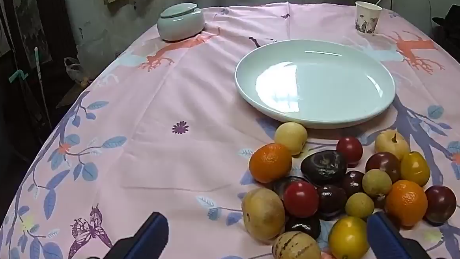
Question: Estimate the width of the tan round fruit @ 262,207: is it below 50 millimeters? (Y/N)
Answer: Y.

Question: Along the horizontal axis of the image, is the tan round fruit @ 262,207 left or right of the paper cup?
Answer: Left.

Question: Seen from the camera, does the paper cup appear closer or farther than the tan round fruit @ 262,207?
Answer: Farther.

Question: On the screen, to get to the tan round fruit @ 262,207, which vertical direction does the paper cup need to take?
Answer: Down.

